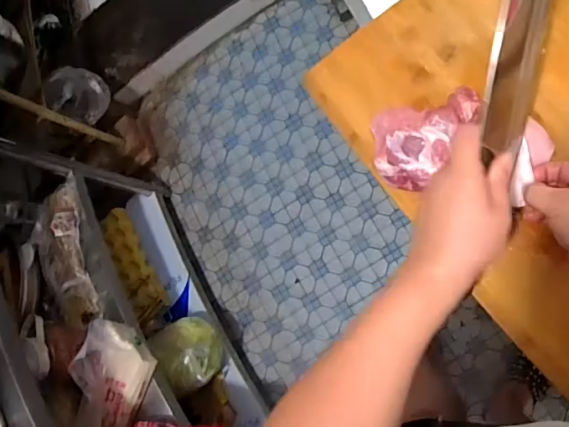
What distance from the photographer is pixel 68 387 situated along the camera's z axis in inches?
37.20

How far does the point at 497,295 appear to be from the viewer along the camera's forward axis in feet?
1.49

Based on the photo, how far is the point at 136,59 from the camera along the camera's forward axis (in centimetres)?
153.3

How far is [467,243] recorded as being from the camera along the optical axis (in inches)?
13.42

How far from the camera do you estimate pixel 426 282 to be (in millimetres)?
342

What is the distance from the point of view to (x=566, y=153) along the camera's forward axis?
1.445 ft

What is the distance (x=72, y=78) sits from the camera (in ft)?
4.33

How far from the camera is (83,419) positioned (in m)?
0.93

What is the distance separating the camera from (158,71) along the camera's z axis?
1.55 m
